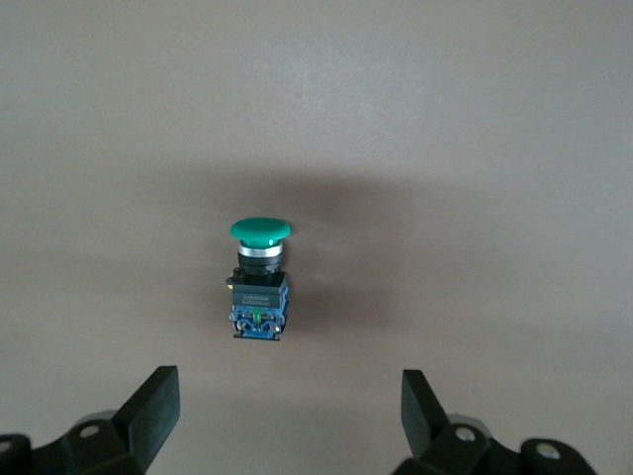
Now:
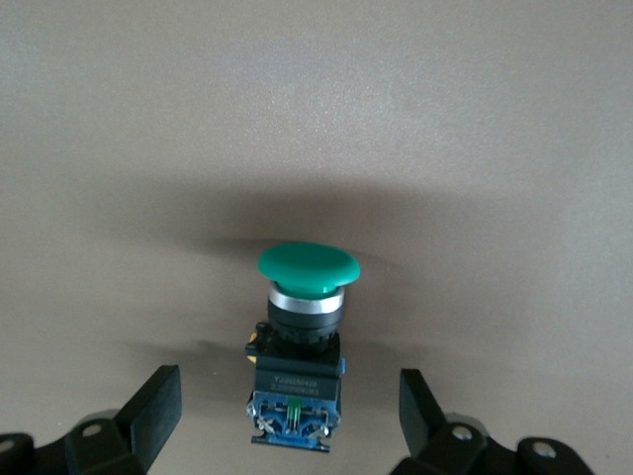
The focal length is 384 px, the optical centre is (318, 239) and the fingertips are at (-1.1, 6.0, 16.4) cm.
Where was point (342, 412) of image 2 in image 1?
[289, 317]
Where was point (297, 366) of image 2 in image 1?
[256, 289]
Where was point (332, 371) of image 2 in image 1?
[276, 290]
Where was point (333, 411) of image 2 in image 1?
[280, 314]
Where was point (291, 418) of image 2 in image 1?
[255, 321]
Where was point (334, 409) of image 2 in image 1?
[280, 313]
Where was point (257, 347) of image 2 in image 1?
[233, 280]
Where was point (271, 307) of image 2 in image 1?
[239, 256]
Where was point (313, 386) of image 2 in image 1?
[266, 300]
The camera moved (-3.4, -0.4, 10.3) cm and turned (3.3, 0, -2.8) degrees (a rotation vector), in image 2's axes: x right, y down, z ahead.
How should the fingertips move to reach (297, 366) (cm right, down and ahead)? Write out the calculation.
In image 1: (256, 289)
Lens distortion: small
Corrected for the turn = (256, 289) rotated by (-3.3, 0, 2.8) degrees = (253, 309)
Parallax in y = 309 - 366 = -57 px
Pixels from centre = 309 - 239 = 70 px
Depth = (focal length * move down - pixels from centre * move ahead) / parallax = (384 * (-0.4) - 70 * 10.3) / (-57) = (-153.6 - 721) / (-57) = -874.6 / (-57) = 15.3 cm
Right of the camera = (x - centre x) * depth / focal length = (297 - 318) * 15.3 / 384 = -0.8 cm
Down from the camera = (y - centre y) * depth / focal length = (366 - 239) * 15.3 / 384 = 5.1 cm
From the fingertips = (right, down, depth) - fingertips = (-0.8, 5.1, 15.3) - (-1.1, 6.0, 16.4) = (0.3, -0.9, -1.1) cm
If I closed now, would that point be between the fingertips? yes
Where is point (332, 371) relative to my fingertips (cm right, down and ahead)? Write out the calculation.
In image 1: (276, 290)
Lens distortion: small
Corrected for the turn = (276, 290) rotated by (-3.3, 0, 2.8) degrees = (273, 311)
Parallax in y = 311 - 371 = -60 px
Pixels from centre = 311 - 239 = 72 px
Depth = (focal length * move down - pixels from centre * move ahead) / parallax = (384 * (-0.4) - 72 * 10.3) / (-60) = (-153.6 - 741.6) / (-60) = -895.2 / (-60) = 14.9 cm
Right of the camera = (x - centre x) * depth / focal length = (332 - 318) * 14.9 / 384 = 0.5 cm
Down from the camera = (y - centre y) * depth / focal length = (371 - 239) * 14.9 / 384 = 5.1 cm
From the fingertips = (right, down, depth) - fingertips = (0.5, 5.1, 14.9) - (-1.1, 6.0, 16.4) = (1.6, -0.9, -1.5) cm
If I closed now, would that point be between the fingertips? yes
